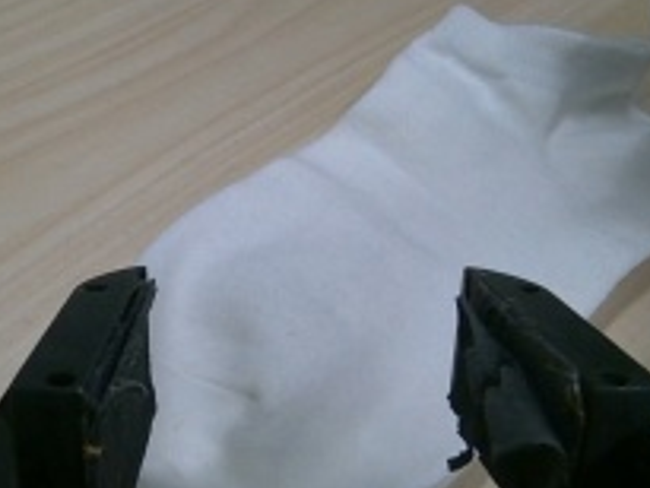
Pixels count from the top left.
Work out how far pixel <527, 476> is from the camera's viewpoint. Answer in inches.

3.1

What's the depth of pixel <340, 223> in this frame in inches?

6.4

Pixel <198, 293> is less than 9 inches from camera, true?

Yes.

Of pixel <486, 315> and pixel <182, 153>, which sits deeper in the scene?

pixel <182, 153>

Find the depth of pixel <359, 96>. Answer in inches.

8.3

